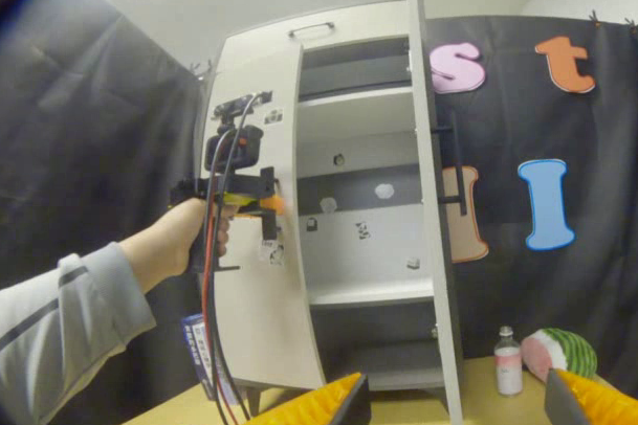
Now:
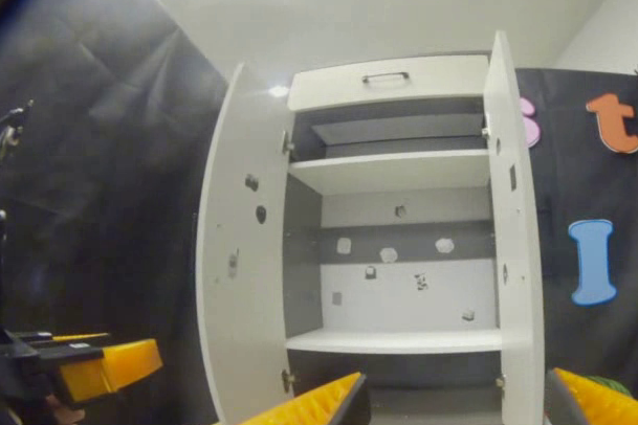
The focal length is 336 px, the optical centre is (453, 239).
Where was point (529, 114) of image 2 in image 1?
[472, 57]
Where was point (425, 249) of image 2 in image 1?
[365, 197]
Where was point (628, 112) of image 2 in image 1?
[580, 54]
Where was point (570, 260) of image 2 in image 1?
[521, 202]
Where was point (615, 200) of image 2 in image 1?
[568, 140]
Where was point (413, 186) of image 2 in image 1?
[347, 134]
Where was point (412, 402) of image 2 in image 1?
[360, 359]
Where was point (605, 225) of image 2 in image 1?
[557, 165]
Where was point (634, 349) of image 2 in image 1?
[598, 298]
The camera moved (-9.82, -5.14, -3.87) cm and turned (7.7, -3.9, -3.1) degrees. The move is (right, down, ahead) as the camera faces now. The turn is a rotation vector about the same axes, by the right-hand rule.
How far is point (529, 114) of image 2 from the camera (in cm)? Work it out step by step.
Match in image 1: (472, 57)
Lens distortion: too large to triangulate
Depth by eye ≈ 112.2 cm
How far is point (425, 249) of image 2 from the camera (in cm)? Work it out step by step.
Match in image 1: (365, 197)
Lens distortion: too large to triangulate
Depth by eye ≈ 95.1 cm
